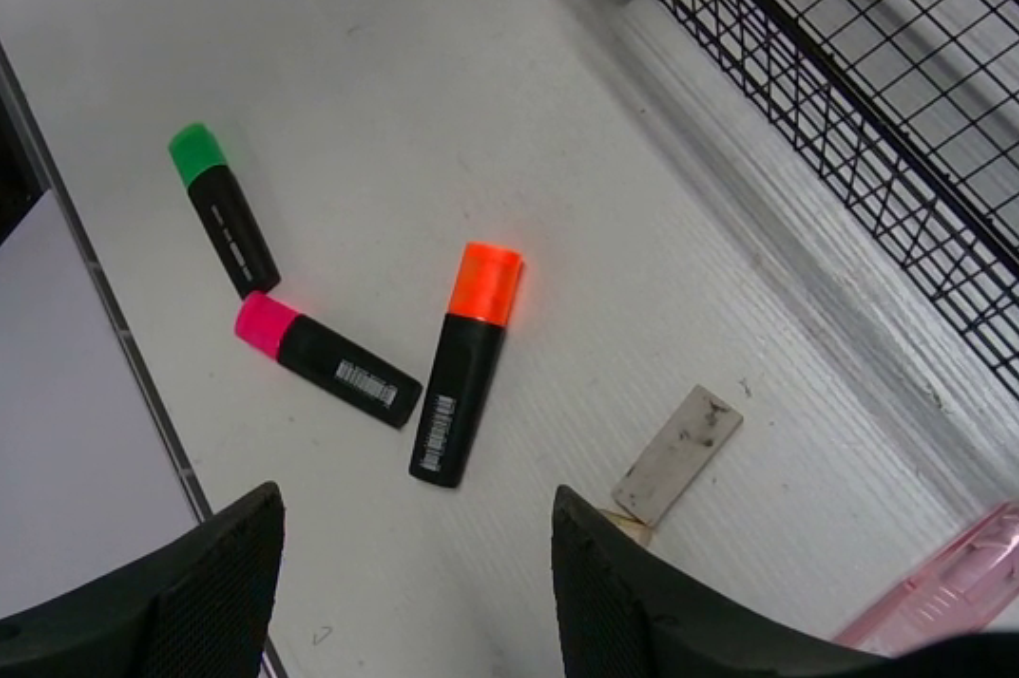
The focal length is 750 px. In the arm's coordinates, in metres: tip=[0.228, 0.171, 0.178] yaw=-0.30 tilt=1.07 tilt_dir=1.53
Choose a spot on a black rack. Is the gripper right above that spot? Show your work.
Black rack: pixel (905, 122)
Going straight down, the gripper lands at: (610, 510)
Gap right in the image ≈ 0.111 m
Gap up in the image ≈ 0.137 m
Image right, in the arm's axes = (cos(yaw), sin(yaw)) = (cos(-0.30), sin(-0.30)) = (0.955, -0.296)
Image up, in the arm's axes = (-sin(yaw), cos(yaw)) = (0.296, 0.955)
Move = gap right × image right + gap up × image up = 0.111 × (0.955, -0.296) + 0.137 × (0.296, 0.955) = (0.147, 0.098) m
Goal = tip + move = (0.228, 0.171) + (0.147, 0.098) = (0.375, 0.269) m
Distance to move = √(0.147² + 0.098²) = 0.177 m
Lined up (within 0.02 m)? 0.177 ≥ 0.02, so no
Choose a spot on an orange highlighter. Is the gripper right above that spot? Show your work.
Orange highlighter: pixel (464, 361)
Going straight down, the gripper lands at: (610, 510)
Gap right in the image ≈ -0.057 m
Gap up in the image ≈ 0.063 m
Image right, in the arm's axes = (cos(yaw), sin(yaw)) = (cos(-0.30), sin(-0.30)) = (0.955, -0.296)
Image up, in the arm's axes = (-sin(yaw), cos(yaw)) = (0.296, 0.955)
Move = gap right × image right + gap up × image up = -0.057 × (0.955, -0.296) + 0.063 × (0.296, 0.955) = (-0.036, 0.077) m
Goal = tip + move = (0.228, 0.171) + (-0.036, 0.077) = (0.192, 0.248) m
Distance to move = √((-0.036)² + 0.077²) = 0.085 m
Lined up (within 0.02 m)? 0.085 ≥ 0.02, so no
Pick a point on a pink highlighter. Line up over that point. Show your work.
Pink highlighter: pixel (324, 357)
Going straight down, the gripper lands at: (610, 510)
Gap right in the image ≈ -0.130 m
Gap up in the image ≈ 0.071 m
Image right, in the arm's axes = (cos(yaw), sin(yaw)) = (cos(-0.30), sin(-0.30)) = (0.955, -0.296)
Image up, in the arm's axes = (-sin(yaw), cos(yaw)) = (0.296, 0.955)
Move = gap right × image right + gap up × image up = -0.130 × (0.955, -0.296) + 0.071 × (0.296, 0.955) = (-0.103, 0.106) m
Goal = tip + move = (0.228, 0.171) + (-0.103, 0.106) = (0.125, 0.277) m
Distance to move = √((-0.103)² + 0.106²) = 0.148 m
Lined up before the move (within 0.02 m)? 0.148 ≥ 0.02, so no
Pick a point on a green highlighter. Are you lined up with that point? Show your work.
Green highlighter: pixel (225, 209)
Going straight down, the gripper lands at: (610, 510)
Gap right in the image ≈ -0.192 m
Gap up in the image ≈ 0.154 m
Image right, in the arm's axes = (cos(yaw), sin(yaw)) = (cos(-0.30), sin(-0.30)) = (0.955, -0.296)
Image up, in the arm's axes = (-sin(yaw), cos(yaw)) = (0.296, 0.955)
Move = gap right × image right + gap up × image up = -0.192 × (0.955, -0.296) + 0.154 × (0.296, 0.955) = (-0.138, 0.204) m
Goal = tip + move = (0.228, 0.171) + (-0.138, 0.204) = (0.090, 0.375) m
Distance to move = √((-0.138)² + 0.204²) = 0.246 m
Lined up (within 0.02 m)? 0.246 ≥ 0.02, so no
